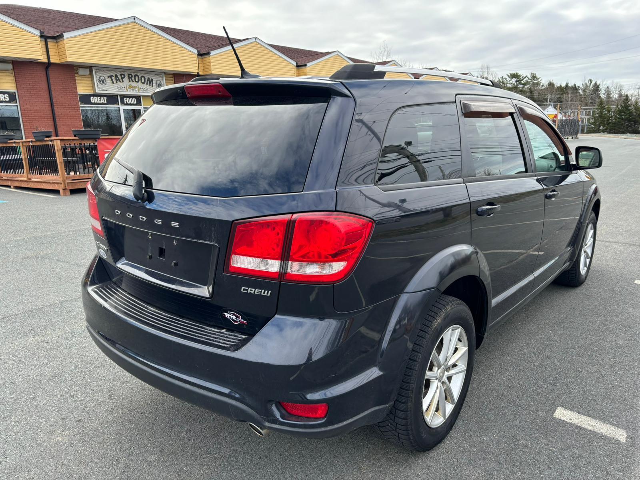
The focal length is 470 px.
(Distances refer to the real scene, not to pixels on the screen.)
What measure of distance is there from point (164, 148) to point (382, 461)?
187 centimetres

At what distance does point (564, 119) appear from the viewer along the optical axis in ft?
166

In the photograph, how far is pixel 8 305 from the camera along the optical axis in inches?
167

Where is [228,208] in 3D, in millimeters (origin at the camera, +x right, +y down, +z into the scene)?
(-365, -126, 1886)

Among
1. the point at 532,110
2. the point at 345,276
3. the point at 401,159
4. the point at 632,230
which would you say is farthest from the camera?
the point at 632,230

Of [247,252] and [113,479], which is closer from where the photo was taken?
[247,252]

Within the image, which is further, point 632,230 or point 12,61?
point 12,61

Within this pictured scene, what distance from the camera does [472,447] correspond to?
2424 millimetres

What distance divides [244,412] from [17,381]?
196cm

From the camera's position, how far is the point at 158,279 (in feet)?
7.13

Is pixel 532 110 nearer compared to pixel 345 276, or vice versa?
pixel 345 276

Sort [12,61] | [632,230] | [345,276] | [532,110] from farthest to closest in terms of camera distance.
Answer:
[12,61]
[632,230]
[532,110]
[345,276]

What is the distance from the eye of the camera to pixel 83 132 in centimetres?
1273

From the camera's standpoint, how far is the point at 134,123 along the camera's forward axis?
2738mm

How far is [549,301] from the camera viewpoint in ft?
14.6

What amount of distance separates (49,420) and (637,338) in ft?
13.3

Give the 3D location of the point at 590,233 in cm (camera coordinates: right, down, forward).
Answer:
(272, -7, 478)

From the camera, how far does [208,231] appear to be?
75.4 inches

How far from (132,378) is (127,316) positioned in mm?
1037

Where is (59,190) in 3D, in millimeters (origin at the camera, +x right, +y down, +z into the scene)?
(-6792, -1300, 12383)

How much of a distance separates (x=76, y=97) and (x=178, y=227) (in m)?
20.6

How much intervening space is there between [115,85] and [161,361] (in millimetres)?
21549

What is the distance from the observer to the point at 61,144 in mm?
11891
